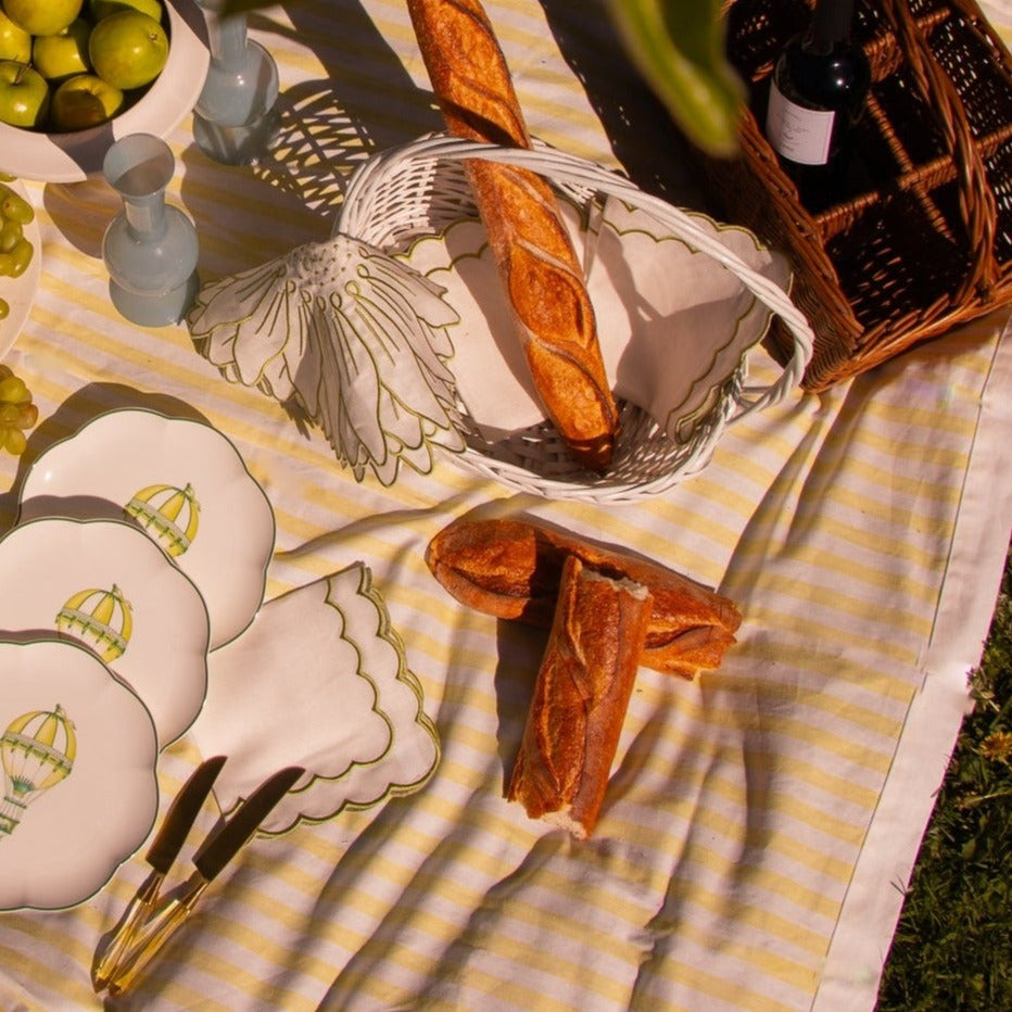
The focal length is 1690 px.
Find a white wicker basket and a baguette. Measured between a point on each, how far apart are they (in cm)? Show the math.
White wicker basket: pixel (539, 451), depth ≈ 145.8 cm
Baguette: pixel (536, 579), depth ≈ 138.3 cm
Gap across the image ≈ 10.7 cm
Depth gap = 145.8 − 138.3 = 7.5 cm
Total distance = √(gap across the image² + depth gap²) = √(10.7² + 7.5²) = 13.1 cm
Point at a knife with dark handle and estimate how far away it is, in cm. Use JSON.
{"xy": [157, 864], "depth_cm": 131.9}
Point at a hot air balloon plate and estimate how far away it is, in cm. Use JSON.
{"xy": [166, 502], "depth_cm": 137.5}
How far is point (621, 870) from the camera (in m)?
1.348
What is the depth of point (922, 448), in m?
1.451
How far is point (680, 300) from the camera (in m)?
1.408
